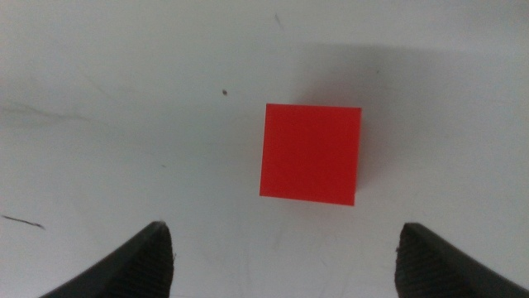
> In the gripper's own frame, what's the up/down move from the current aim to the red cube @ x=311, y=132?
Move 0.4 inches up.
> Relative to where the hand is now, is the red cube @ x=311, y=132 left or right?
I'm going with right.
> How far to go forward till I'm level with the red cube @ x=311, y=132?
3.5 inches along the approach axis.
